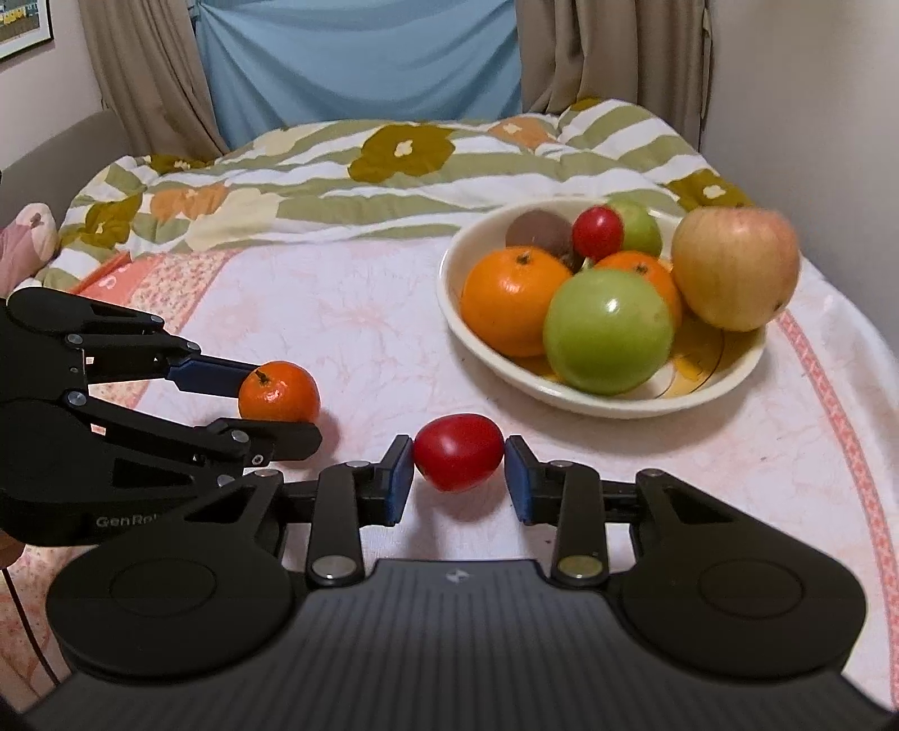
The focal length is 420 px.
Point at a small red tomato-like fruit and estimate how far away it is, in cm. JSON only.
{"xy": [458, 450], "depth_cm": 13.3}
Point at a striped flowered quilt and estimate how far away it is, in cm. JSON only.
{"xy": [394, 169], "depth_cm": 83.4}
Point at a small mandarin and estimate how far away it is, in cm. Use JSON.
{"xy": [278, 392], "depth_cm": 16.7}
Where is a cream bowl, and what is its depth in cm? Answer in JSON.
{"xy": [562, 394], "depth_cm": 16.8}
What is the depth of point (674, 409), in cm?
15.7
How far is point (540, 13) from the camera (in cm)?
88.2
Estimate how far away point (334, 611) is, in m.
0.047
